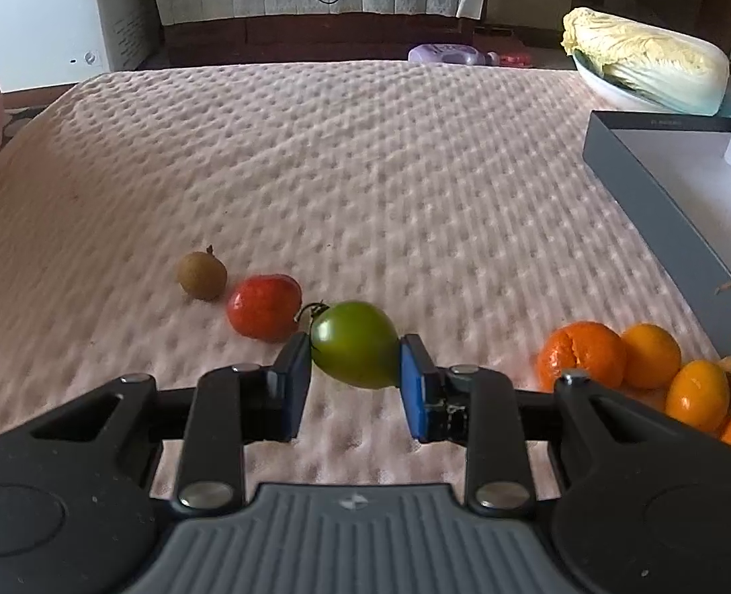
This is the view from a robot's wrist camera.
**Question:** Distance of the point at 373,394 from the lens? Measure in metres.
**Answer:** 0.22 metres.

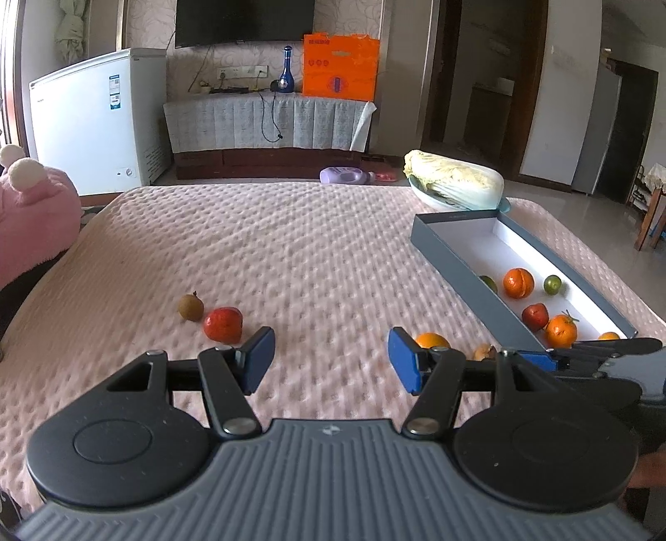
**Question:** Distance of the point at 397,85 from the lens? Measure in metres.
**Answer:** 1.87 metres.

